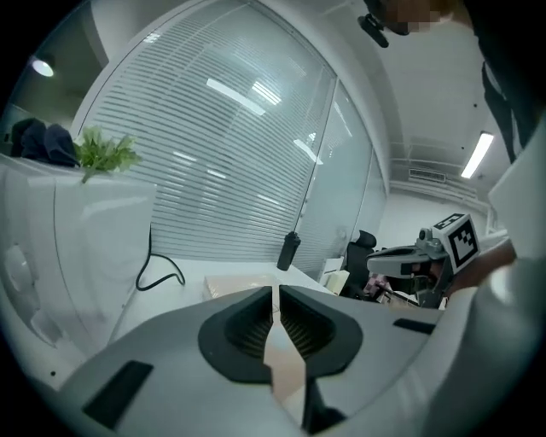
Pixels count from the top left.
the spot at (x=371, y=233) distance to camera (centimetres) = 229.4
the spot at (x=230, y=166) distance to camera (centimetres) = 48.7
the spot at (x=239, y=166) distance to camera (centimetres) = 51.0
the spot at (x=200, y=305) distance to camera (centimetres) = 6.7
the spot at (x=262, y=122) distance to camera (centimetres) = 51.0
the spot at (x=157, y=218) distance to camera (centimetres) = 36.3
